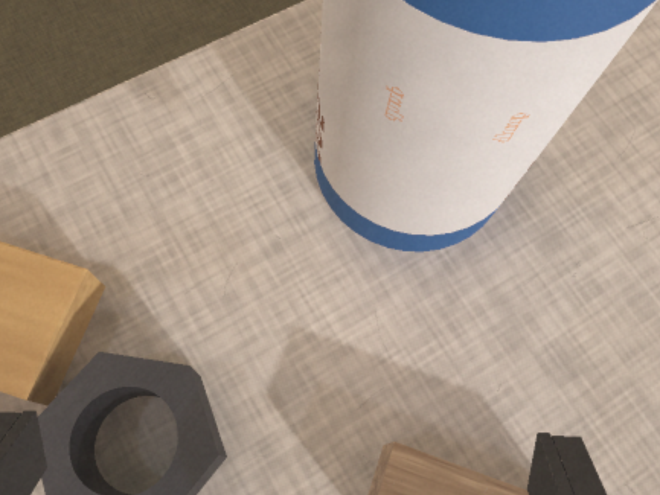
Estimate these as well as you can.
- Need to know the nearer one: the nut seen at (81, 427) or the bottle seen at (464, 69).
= bottle
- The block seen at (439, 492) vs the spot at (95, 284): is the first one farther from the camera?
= No
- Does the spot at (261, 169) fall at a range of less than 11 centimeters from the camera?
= No
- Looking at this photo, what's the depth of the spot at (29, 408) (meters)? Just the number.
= 0.175
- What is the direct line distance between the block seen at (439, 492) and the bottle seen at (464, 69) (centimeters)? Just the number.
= 9.8
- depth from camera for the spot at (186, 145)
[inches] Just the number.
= 8.0
